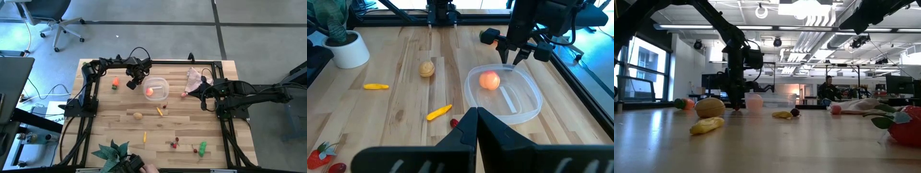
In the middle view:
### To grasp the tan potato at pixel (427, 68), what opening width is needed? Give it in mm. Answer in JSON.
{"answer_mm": 43}

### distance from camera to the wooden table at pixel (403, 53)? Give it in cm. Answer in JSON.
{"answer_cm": 52.4}

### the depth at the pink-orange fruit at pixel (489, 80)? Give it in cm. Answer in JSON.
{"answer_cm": 40.8}

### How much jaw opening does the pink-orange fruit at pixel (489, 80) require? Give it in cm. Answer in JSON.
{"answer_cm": 5.6}

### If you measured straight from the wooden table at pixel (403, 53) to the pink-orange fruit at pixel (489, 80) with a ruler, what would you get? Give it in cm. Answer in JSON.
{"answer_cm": 30.7}

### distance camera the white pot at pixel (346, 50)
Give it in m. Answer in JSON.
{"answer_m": 0.418}

